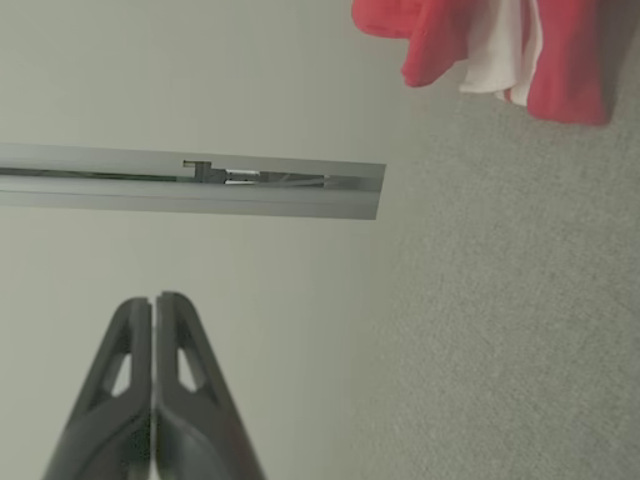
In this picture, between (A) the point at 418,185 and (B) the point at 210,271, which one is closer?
(A) the point at 418,185

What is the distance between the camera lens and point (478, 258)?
299 millimetres

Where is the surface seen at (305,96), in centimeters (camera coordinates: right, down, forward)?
(-1.8, -16.8, 75.0)

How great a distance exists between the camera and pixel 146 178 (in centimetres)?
73.1

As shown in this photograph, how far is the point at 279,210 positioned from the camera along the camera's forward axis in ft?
2.562

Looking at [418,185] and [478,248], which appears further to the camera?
[418,185]

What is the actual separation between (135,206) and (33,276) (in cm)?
16.0

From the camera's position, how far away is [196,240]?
766 mm

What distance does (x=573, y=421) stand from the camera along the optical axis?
0.229 metres

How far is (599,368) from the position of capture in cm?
22.0

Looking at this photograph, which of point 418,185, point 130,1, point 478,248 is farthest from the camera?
point 130,1

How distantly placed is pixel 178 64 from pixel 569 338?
1.866 feet

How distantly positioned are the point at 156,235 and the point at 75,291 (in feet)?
0.422

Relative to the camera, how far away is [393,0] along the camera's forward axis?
1.099 ft

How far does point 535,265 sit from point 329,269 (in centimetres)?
56.6

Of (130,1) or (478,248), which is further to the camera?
(130,1)

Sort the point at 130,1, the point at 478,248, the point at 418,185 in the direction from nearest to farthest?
1. the point at 478,248
2. the point at 418,185
3. the point at 130,1

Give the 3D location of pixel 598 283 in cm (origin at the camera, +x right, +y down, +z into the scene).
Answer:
(8.5, 1.4, 22.4)

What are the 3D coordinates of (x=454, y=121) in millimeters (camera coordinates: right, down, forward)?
(64, -59, 338)

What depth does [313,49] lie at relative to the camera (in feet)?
2.405

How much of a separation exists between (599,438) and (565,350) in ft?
0.101

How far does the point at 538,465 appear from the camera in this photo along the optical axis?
0.800 feet

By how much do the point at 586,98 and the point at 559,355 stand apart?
88 millimetres
